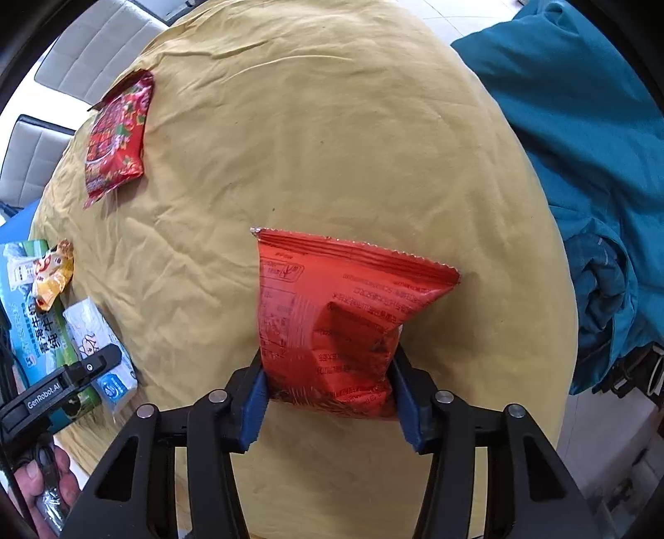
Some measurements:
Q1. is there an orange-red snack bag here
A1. yes

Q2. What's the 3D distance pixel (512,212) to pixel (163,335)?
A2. 22.2 cm

